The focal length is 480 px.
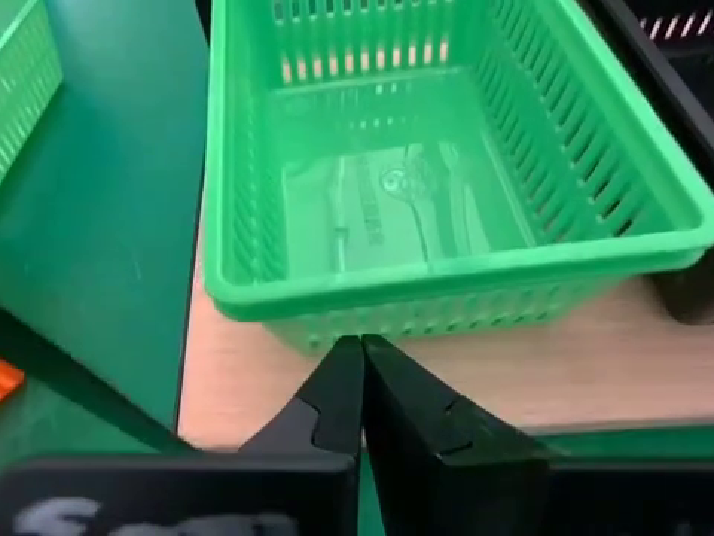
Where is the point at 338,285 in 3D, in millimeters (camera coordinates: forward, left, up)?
(103, 4, -4)

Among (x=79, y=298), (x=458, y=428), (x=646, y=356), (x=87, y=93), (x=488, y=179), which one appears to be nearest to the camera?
(x=458, y=428)

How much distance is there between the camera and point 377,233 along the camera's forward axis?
0.586 feet

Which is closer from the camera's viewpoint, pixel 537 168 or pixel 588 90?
pixel 588 90

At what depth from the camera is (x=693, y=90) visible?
223 mm

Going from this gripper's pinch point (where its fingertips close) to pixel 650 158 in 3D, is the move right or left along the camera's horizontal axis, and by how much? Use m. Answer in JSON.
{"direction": "right", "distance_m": 0.070}

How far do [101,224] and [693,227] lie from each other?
0.811 ft

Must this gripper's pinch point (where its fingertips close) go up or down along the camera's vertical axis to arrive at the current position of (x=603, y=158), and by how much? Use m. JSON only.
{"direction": "up", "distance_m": 0.049}

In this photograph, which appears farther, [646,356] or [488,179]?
[488,179]

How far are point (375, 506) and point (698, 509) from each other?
0.506 feet

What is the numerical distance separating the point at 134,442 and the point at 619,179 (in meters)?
0.191

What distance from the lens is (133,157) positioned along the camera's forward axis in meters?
0.270

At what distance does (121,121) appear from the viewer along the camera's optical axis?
0.287 metres

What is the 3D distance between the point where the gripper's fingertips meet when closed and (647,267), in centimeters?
6.5

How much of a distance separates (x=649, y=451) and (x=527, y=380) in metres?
0.072

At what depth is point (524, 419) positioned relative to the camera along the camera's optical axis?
0.489 ft

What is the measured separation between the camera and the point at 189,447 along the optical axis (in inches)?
5.34

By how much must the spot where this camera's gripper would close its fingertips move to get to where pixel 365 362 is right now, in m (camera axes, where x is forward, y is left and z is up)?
(-0.020, -0.001, 0.002)

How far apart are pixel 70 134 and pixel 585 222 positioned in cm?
28.5

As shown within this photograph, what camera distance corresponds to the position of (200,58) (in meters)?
0.322

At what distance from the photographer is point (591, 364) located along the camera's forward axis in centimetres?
15.8

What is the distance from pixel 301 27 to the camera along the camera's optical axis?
0.644 feet

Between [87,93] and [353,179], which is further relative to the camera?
[87,93]

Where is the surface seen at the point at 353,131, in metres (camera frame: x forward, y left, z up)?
(0.206, 0.002, 0.058)

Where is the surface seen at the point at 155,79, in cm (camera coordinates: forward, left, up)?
(30.9, 13.4, 12.5)

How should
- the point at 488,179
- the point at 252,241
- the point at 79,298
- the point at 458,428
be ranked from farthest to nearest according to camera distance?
the point at 79,298 > the point at 488,179 > the point at 252,241 > the point at 458,428

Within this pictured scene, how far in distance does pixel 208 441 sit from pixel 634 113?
0.147m
